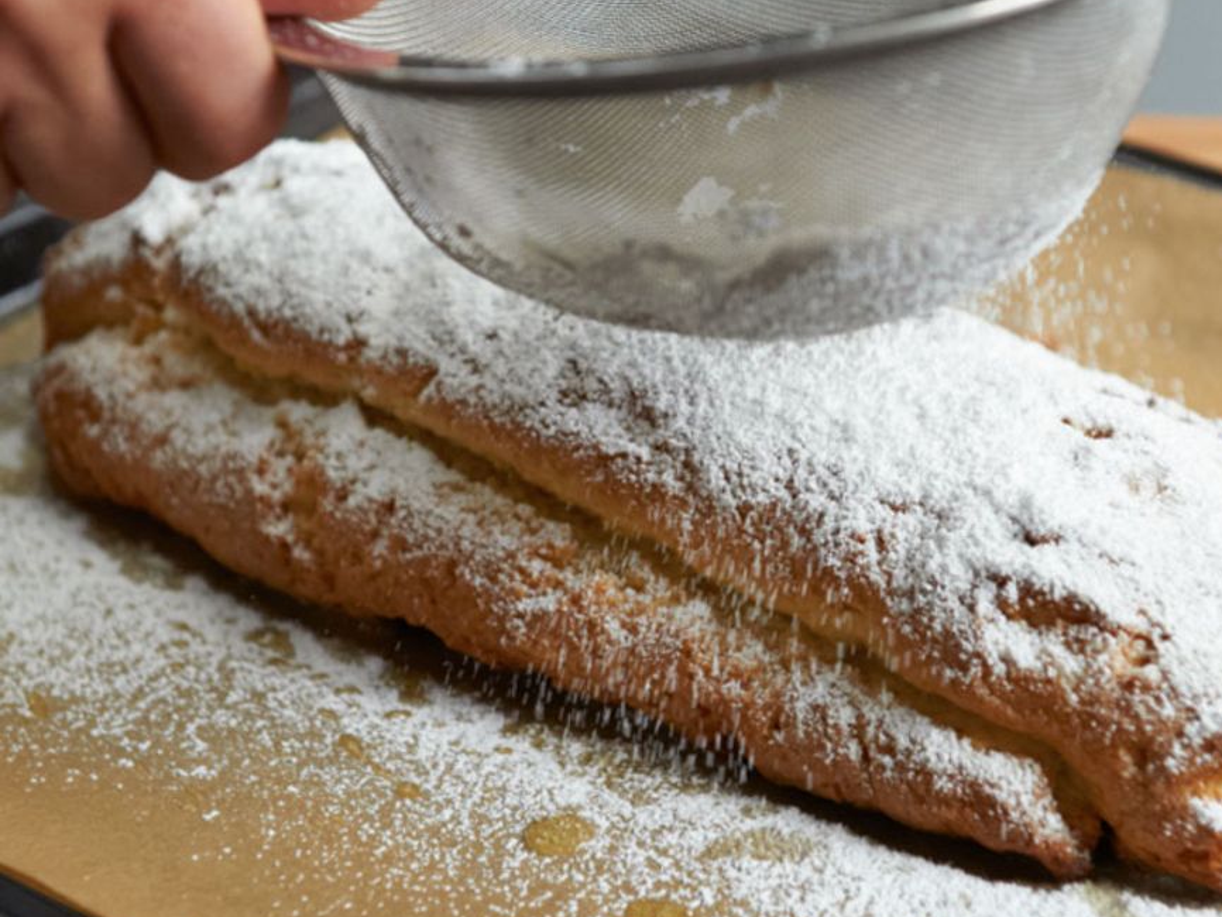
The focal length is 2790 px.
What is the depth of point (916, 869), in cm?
56.7
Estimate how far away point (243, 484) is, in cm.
66.0
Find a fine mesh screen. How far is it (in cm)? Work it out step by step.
Pixel: (805, 131)
Endpoints: (360, 138), (1164, 11)
Span in pixels = sqrt((1164 - 360)^2 + (138 - 11)^2) = 814 px
True span: about 16.2 cm
Distance from the camera = focal length * true span / span in pixels = 2790 * 16.2 / 814 = 55.5 cm
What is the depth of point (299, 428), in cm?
66.1
